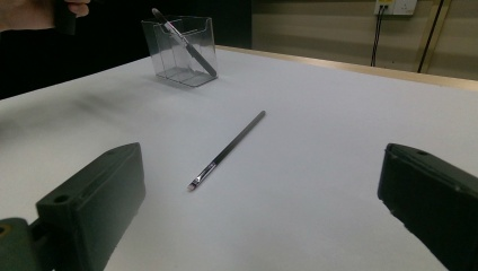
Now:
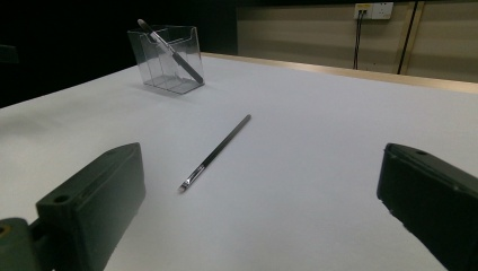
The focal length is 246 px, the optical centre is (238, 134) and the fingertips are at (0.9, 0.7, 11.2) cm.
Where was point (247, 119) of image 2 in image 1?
[261, 115]
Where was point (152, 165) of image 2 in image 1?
[159, 163]
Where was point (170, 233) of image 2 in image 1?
[177, 233]
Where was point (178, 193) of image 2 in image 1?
[188, 191]
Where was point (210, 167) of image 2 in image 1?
[221, 164]
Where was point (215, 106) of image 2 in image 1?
[228, 101]
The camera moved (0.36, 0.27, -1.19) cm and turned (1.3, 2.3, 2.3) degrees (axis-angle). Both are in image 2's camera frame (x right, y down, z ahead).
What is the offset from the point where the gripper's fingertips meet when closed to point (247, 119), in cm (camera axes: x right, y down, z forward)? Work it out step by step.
Match in image 1: (261, 115)
Lens distortion: small
With the camera's turn undone = (261, 115) rotated by (-1.3, -2.3, -2.3) degrees = (250, 120)
Shift in x = 250 - 247 = 3 px, too small to triangulate
Estimated depth: about 32.6 cm
Right of the camera = (x - centre x) * depth / focal length = (247 - 238) * 32.6 / 246 = 1.2 cm
Down from the camera = (y - centre y) * depth / focal length = (119 - 134) * 32.6 / 246 = -2.0 cm
Offset = (right, down, depth) - fingertips = (1.2, -2.0, 32.6) - (0.9, 0.7, 11.2) = (0.3, -2.7, 21.4) cm
If I closed now, would that point be between the fingertips? no
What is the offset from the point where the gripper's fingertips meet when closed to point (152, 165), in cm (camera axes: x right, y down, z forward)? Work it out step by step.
Match in image 1: (159, 163)
Lens distortion: small
With the camera's turn undone = (159, 163) rotated by (-1.3, -2.3, -2.3) degrees = (149, 173)
Shift in y = 173 - 165 = 8 px, too small to triangulate
Estimated depth: about 26.7 cm
Right of the camera = (x - centre x) * depth / focal length = (152 - 238) * 26.7 / 246 = -9.3 cm
Down from the camera = (y - centre y) * depth / focal length = (165 - 134) * 26.7 / 246 = 3.4 cm
Offset = (right, down, depth) - fingertips = (-9.3, 3.4, 26.7) - (0.9, 0.7, 11.2) = (-10.2, 2.7, 15.5) cm
If I closed now, would that point be between the fingertips? no
